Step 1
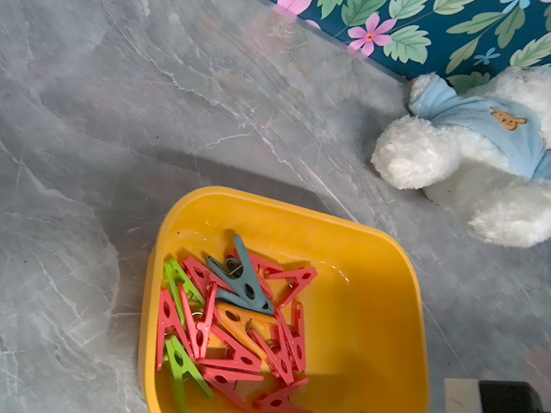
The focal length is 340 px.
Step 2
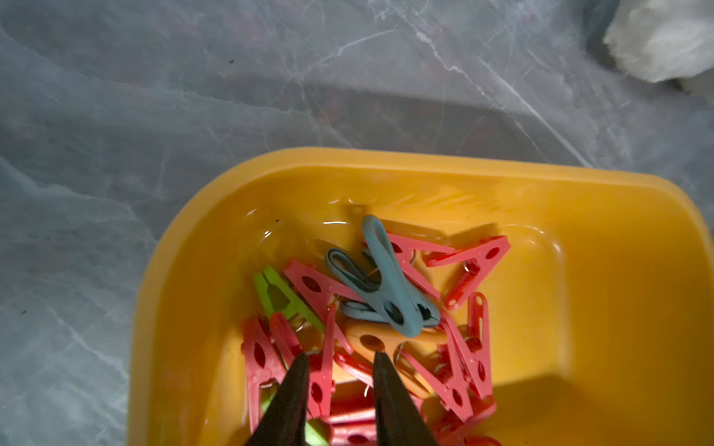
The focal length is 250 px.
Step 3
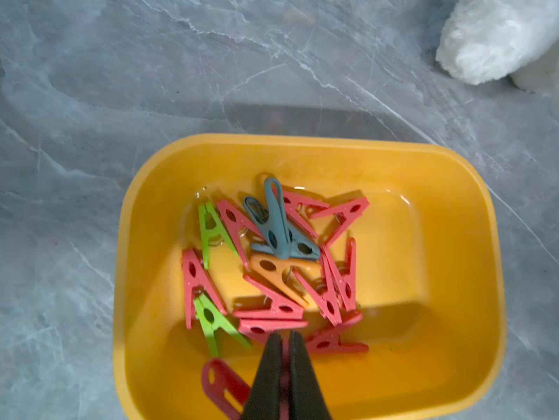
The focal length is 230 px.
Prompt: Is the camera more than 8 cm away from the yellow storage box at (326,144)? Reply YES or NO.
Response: YES

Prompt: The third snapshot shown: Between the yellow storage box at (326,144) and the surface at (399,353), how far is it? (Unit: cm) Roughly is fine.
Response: 18

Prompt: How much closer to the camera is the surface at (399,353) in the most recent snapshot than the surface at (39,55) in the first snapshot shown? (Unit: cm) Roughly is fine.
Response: 5

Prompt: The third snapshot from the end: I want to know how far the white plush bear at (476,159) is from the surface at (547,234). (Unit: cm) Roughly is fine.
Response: 11

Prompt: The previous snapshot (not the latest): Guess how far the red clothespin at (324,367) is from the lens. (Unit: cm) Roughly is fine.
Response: 12

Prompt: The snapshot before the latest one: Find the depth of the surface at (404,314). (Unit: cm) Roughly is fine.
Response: 12

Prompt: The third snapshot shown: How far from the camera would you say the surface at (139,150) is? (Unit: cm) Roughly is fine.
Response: 20

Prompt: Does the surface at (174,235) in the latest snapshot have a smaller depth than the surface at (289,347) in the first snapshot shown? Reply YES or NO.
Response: YES

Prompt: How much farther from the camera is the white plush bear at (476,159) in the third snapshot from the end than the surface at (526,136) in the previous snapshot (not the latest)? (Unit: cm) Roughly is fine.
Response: 27

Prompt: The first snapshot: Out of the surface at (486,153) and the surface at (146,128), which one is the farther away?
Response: surface at (486,153)

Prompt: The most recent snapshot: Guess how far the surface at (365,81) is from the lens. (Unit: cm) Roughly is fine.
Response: 24

